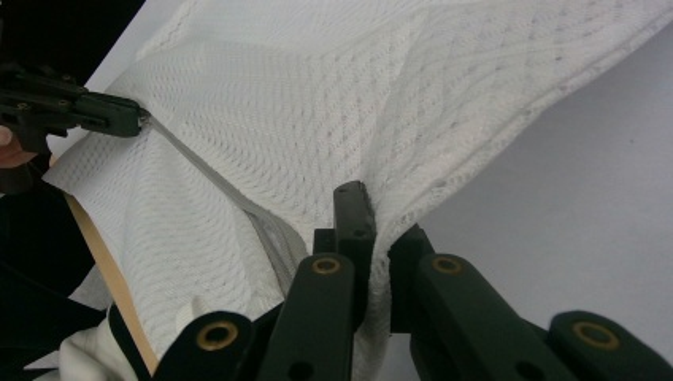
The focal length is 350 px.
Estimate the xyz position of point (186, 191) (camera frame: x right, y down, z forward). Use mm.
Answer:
(-95, 0, 221)

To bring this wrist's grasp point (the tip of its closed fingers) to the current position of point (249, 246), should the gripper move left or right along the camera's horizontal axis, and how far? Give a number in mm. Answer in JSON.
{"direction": "left", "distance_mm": 52}

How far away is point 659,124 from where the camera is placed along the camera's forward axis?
0.360 ft

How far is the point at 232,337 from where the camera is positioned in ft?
0.180

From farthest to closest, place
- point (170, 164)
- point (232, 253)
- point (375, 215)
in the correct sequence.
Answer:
1. point (170, 164)
2. point (232, 253)
3. point (375, 215)

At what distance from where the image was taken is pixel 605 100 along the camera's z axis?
4.70 inches

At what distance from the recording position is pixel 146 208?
22.0cm

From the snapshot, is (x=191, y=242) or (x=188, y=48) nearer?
(x=191, y=242)

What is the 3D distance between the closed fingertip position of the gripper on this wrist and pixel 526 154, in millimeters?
66

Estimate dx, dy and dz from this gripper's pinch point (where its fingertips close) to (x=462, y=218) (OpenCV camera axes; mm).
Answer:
(39, 2, 17)

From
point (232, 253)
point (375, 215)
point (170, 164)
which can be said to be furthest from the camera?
point (170, 164)

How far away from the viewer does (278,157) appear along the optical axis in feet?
0.611

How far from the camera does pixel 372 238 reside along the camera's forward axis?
0.264 feet

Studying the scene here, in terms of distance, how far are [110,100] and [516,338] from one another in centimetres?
29.4

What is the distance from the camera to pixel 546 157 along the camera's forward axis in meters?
0.123

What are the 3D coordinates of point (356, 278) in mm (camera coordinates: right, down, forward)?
(5, 20, 80)

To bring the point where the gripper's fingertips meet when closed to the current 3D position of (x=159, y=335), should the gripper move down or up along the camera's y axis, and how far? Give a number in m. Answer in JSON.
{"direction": "down", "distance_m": 0.064}

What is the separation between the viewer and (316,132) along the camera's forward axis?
0.585 ft

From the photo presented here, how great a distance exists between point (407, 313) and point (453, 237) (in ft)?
0.186

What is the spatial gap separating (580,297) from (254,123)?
177mm

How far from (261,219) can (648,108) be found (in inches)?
6.37

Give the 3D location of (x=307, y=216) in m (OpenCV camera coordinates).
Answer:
(-0.013, 0.012, 0.165)

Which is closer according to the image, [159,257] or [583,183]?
[583,183]

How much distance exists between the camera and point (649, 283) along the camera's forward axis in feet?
0.321

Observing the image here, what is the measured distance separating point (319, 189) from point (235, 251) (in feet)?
0.184

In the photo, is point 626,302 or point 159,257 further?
point 159,257

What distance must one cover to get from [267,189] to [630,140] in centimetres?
15.1
